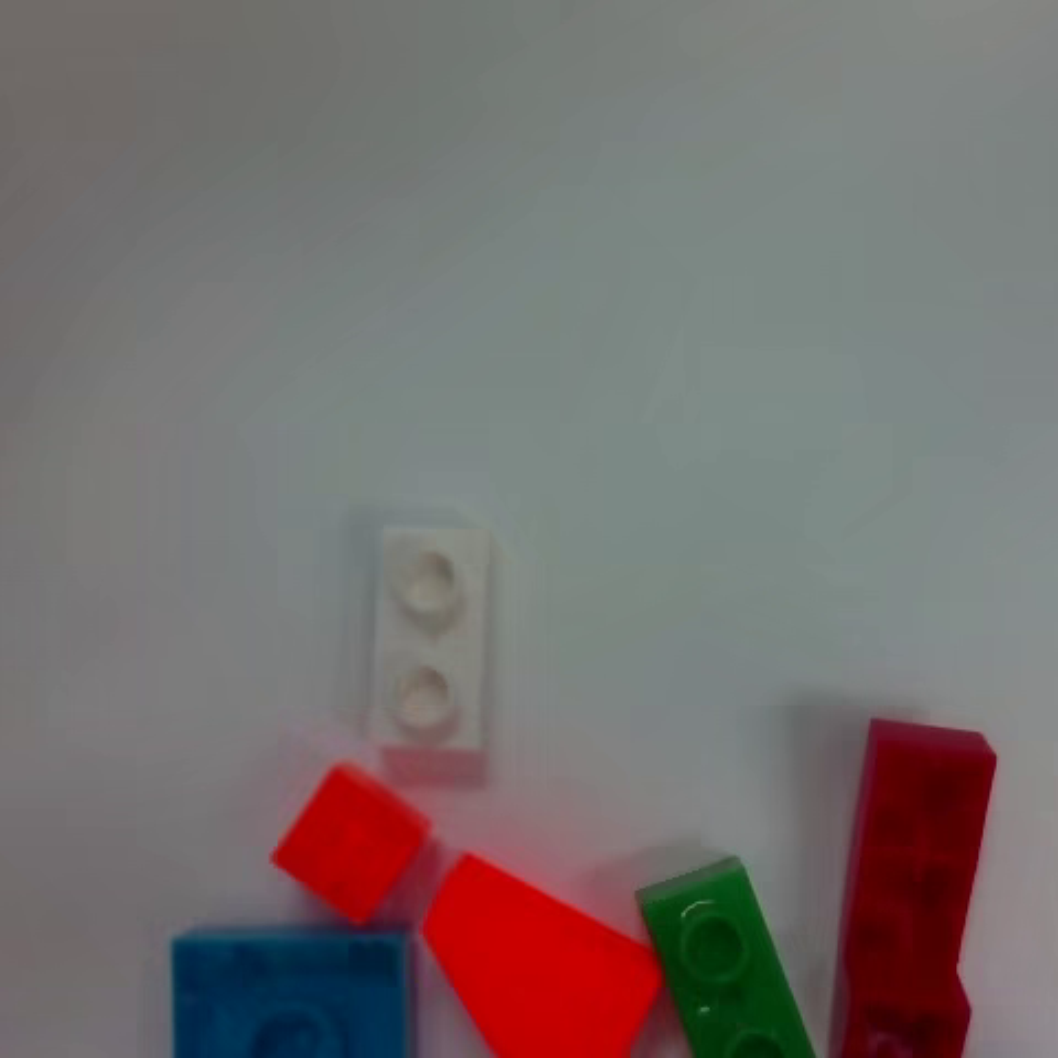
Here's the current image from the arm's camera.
Prompt: What gripper opening do I need for the white block located at (x=430, y=594)? Tell me briefly.
Response: 16 mm, roughly.

Prompt: Need the white block located at (x=430, y=594)'s length. Answer in a sentence.
Response: I'd put the white block located at (x=430, y=594) at 36 mm.

Prompt: Give the depth of the blue block located at (x=258, y=992) relative to the camera. Answer in a sentence.
Response: The camera is 183 mm from the blue block located at (x=258, y=992).

